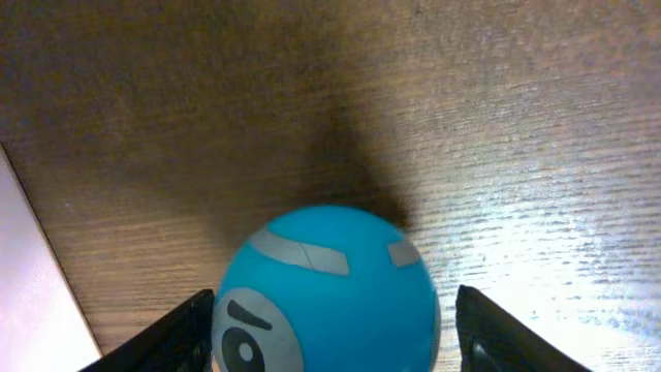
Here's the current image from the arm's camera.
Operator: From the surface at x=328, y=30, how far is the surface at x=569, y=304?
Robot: 125mm.
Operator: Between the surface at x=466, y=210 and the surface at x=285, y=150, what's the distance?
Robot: 63mm.
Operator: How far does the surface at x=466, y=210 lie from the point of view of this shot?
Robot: 112mm.
